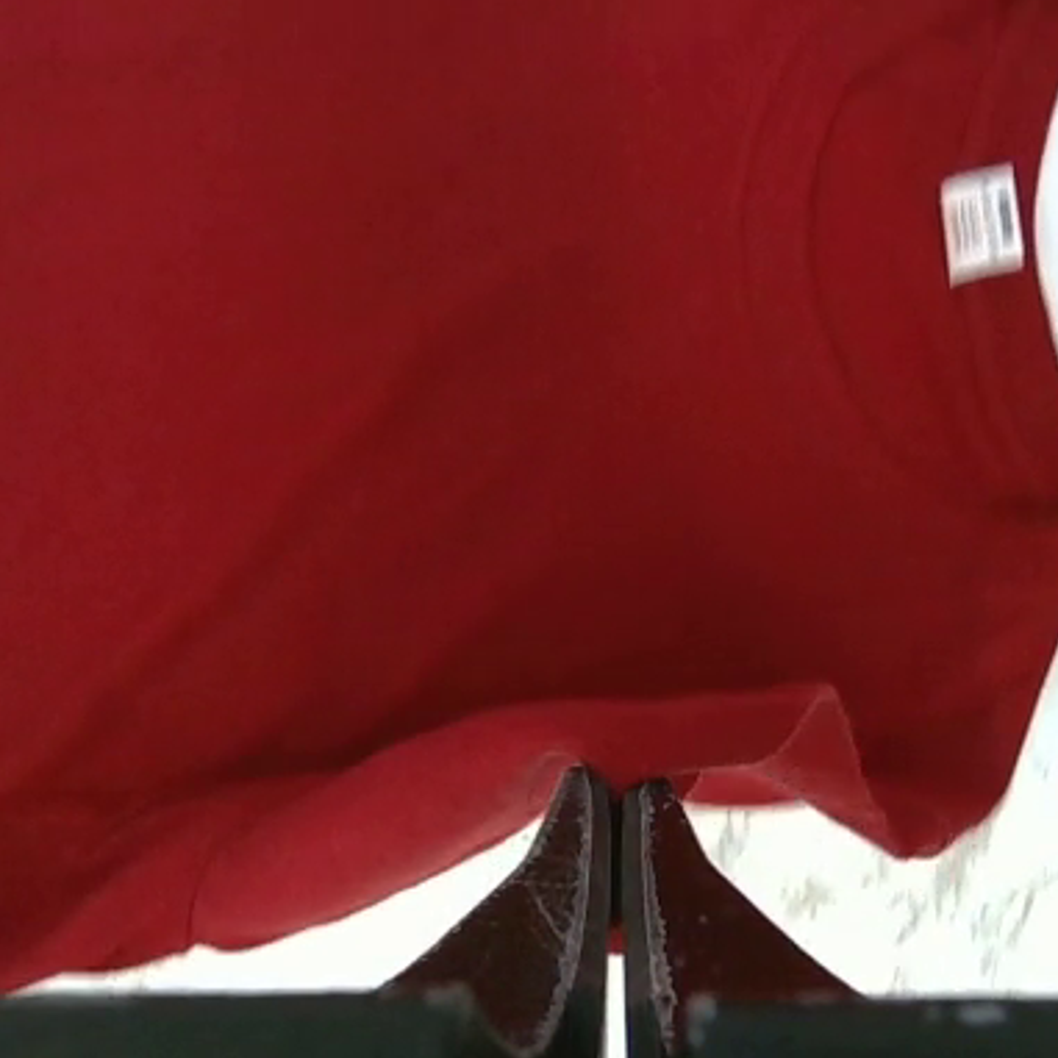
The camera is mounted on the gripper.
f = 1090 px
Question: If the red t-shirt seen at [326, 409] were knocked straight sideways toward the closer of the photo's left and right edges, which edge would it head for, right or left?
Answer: Left

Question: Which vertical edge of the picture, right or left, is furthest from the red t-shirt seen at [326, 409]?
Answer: Right

